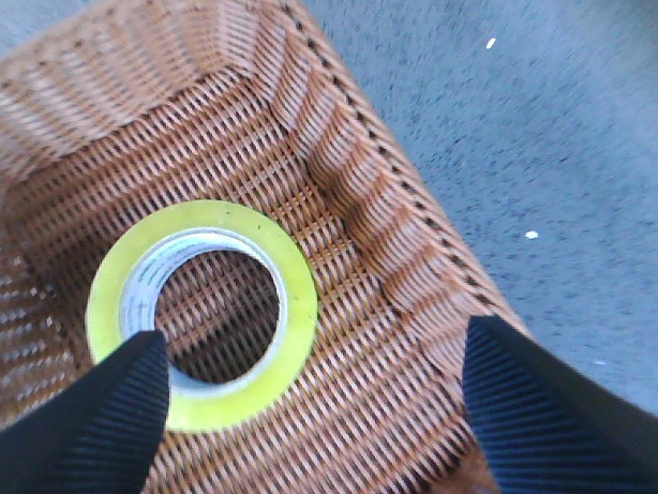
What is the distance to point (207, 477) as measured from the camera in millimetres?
293

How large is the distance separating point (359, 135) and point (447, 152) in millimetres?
95

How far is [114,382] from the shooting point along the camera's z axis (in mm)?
88

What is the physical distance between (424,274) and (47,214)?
225mm

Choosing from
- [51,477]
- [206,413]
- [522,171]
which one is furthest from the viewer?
[522,171]

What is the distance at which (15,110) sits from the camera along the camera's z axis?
0.280 meters

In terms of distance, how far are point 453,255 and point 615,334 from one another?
0.448ft

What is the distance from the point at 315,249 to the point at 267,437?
10.9cm

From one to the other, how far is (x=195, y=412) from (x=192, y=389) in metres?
0.011

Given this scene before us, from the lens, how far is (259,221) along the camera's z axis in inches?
10.63

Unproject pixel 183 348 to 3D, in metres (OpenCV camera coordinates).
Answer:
(-0.082, 0.058, 0.303)

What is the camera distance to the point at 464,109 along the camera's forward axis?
0.343m

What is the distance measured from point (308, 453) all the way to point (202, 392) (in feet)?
0.251

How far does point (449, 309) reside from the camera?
0.868 feet

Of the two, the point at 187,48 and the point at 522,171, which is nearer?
the point at 187,48

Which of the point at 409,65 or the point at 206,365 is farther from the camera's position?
the point at 409,65

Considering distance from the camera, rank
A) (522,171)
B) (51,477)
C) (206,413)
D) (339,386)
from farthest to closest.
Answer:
(522,171), (339,386), (206,413), (51,477)

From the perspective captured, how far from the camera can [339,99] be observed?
0.269m

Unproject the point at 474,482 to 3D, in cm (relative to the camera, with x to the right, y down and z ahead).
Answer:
(7.4, 12.0, 27.6)

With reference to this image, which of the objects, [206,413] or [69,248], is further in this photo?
[69,248]

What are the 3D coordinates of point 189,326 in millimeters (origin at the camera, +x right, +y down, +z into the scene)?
(-80, 45, 305)

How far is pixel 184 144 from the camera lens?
1.058 ft

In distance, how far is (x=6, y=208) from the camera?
31.7cm
